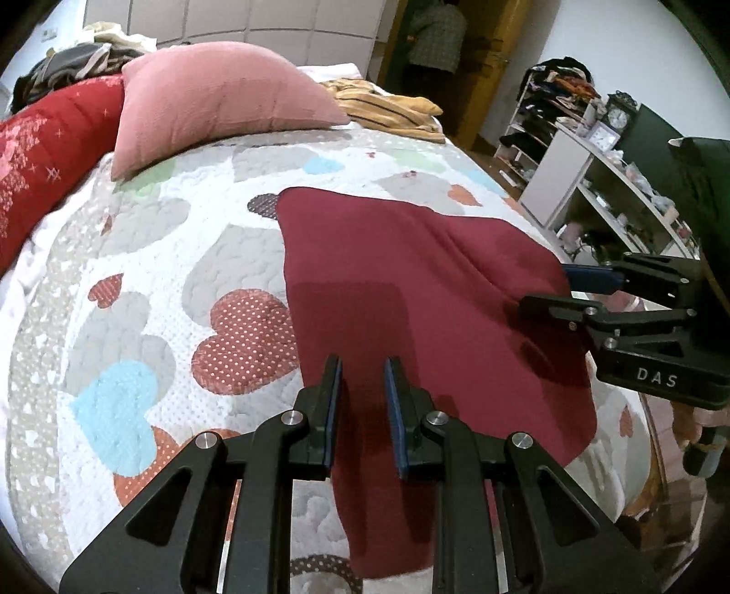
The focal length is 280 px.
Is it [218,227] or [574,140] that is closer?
[218,227]

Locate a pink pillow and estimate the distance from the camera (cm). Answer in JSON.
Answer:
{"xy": [219, 96], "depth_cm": 29.6}

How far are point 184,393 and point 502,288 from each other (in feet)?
0.755

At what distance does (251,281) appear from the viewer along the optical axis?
8.93 inches

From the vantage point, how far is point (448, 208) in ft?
1.163

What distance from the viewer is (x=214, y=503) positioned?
1.96 inches

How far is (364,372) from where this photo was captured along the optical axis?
0.474 feet

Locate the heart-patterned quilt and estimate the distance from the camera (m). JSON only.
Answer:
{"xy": [151, 283], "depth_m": 0.205}

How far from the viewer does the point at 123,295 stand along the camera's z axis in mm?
190

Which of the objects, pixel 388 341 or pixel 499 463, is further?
pixel 388 341

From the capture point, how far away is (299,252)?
182 mm

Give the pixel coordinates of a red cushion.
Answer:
[41,151]

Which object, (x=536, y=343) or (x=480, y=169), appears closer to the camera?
(x=536, y=343)

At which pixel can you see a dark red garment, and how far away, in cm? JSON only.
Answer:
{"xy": [411, 293], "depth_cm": 17.5}

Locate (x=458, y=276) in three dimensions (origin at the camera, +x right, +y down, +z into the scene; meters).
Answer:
(0.068, -0.016, 0.188)

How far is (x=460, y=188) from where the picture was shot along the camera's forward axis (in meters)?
0.403

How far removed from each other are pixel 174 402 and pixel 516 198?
84.31 inches

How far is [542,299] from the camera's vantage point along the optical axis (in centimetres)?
13.6

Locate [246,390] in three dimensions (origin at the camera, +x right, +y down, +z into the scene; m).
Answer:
(-0.078, 0.062, 0.171)

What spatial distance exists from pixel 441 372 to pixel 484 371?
0.028m

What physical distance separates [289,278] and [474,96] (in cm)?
272.3
